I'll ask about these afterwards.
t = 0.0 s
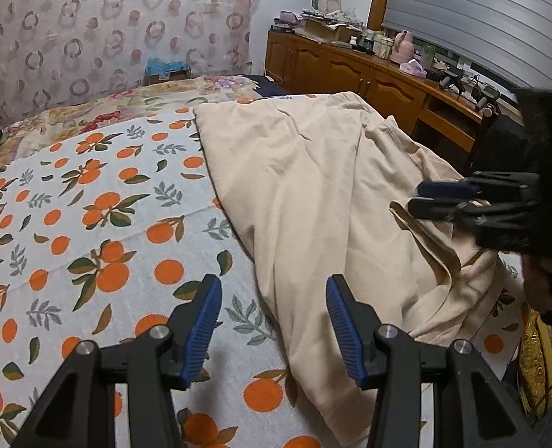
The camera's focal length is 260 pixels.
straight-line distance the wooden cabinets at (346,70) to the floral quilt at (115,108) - 130.1 centimeters
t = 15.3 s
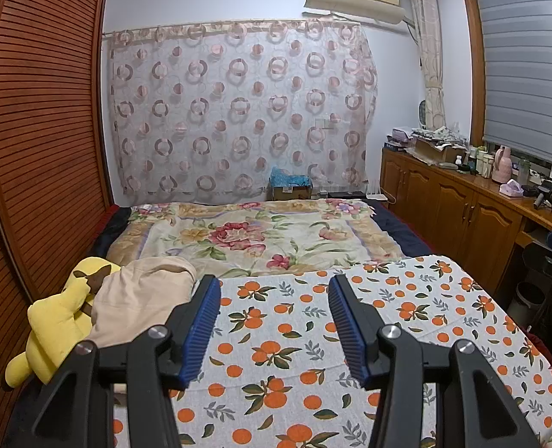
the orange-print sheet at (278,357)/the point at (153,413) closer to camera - The point at (153,413)
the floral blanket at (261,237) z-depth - 119.1 centimeters
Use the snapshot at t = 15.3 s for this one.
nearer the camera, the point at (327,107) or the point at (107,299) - The point at (107,299)
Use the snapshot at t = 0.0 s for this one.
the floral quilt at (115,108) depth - 94.1 centimeters
